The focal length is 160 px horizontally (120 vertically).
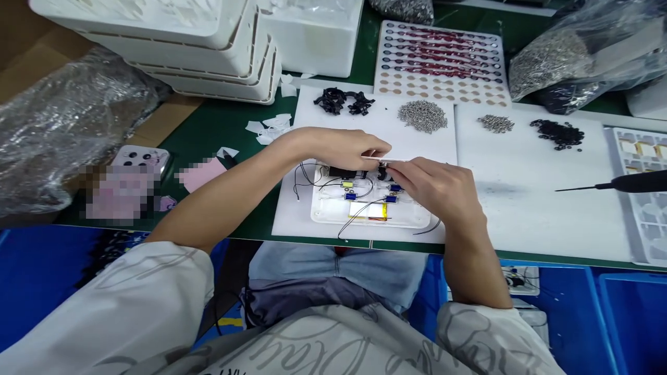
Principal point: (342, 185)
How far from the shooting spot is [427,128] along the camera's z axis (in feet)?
1.033

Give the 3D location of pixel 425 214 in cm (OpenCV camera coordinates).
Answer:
(13.5, 6.2, 26.4)

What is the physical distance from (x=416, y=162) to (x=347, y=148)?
0.089 meters

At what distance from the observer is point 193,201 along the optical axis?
0.603ft

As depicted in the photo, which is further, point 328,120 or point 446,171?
point 328,120

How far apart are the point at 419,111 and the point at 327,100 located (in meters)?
0.180

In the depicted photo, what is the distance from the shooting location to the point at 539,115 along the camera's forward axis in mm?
342

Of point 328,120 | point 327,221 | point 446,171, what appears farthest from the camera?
point 328,120

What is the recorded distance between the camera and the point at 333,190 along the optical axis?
271 mm

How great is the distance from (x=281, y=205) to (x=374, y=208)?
15.1 cm

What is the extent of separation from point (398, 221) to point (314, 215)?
134 mm

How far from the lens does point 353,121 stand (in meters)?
0.310

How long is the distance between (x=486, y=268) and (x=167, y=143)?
58.4 cm

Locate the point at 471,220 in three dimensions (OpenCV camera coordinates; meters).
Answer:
(0.163, 0.059, 0.206)

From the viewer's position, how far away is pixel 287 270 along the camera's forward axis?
1.185ft

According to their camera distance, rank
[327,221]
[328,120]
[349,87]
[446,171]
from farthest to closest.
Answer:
1. [349,87]
2. [328,120]
3. [327,221]
4. [446,171]

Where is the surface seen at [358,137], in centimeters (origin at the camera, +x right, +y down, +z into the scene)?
(1.9, -7.5, 19.3)

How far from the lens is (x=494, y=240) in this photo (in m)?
0.281

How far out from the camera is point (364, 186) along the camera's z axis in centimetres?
27.5

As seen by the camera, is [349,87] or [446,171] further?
[349,87]

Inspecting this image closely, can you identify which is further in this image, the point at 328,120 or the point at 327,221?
the point at 328,120

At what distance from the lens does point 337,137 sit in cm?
18.0

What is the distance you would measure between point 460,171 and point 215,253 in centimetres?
73.8
